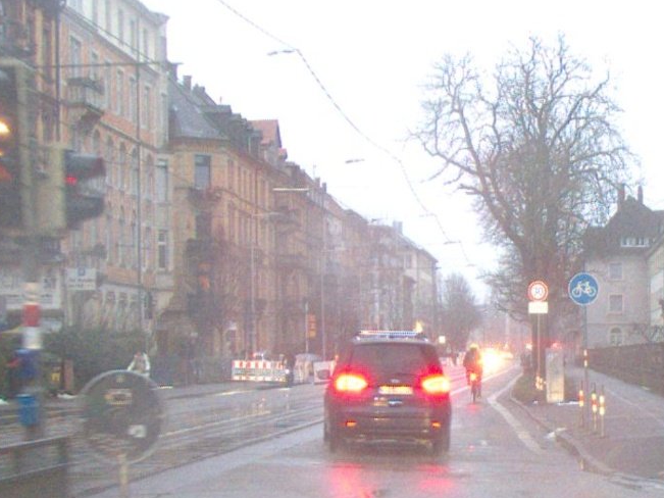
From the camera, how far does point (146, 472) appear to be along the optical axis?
12.6 m

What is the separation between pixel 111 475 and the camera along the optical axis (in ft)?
40.5

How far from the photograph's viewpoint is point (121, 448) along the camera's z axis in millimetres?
12633

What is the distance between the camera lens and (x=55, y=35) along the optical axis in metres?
78.5

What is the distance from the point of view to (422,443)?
25079mm

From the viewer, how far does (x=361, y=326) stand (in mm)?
24472
